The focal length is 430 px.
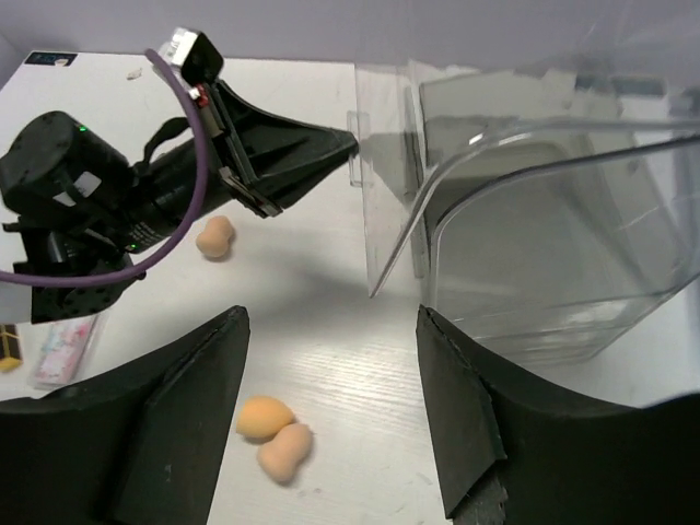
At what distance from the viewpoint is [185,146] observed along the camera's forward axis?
1.065 feet

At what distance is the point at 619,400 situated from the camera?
40.4 cm

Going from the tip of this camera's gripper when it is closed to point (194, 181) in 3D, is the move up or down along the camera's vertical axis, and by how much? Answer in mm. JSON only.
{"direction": "up", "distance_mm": 82}

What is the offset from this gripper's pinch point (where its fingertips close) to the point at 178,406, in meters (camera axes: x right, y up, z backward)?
(-0.030, -0.012, 0.060)

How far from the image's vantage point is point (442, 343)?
11.3 cm

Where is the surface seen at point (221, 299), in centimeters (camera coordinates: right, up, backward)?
(-15.7, -3.7, -52.1)

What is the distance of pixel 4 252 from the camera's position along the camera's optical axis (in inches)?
24.00

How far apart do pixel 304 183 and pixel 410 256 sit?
208 mm

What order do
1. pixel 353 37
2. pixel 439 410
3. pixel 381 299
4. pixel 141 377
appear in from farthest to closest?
pixel 353 37 > pixel 381 299 > pixel 439 410 > pixel 141 377

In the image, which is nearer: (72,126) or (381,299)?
(72,126)

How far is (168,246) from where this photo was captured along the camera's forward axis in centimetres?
32.3

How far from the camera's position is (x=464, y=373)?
91 millimetres

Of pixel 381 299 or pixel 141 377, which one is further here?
pixel 381 299

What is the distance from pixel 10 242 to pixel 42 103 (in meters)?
0.297

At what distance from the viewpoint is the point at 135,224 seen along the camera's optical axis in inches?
12.85

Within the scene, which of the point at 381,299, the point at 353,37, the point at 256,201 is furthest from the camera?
the point at 353,37

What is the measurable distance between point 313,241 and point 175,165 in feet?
0.783

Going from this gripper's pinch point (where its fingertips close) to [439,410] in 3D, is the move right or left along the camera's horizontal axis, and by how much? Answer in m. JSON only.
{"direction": "right", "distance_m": 0.031}

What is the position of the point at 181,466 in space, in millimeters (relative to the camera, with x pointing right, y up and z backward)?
(-36, -43, -92)

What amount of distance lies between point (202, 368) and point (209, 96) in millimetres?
276

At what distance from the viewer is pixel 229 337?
126mm

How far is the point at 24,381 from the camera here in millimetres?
512

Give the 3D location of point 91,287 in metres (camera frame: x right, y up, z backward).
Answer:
(-0.201, -0.014, -0.330)

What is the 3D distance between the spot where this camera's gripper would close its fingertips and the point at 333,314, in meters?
0.342

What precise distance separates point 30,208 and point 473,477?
0.315 meters

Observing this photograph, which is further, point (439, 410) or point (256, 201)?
point (256, 201)

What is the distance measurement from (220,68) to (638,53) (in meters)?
0.532
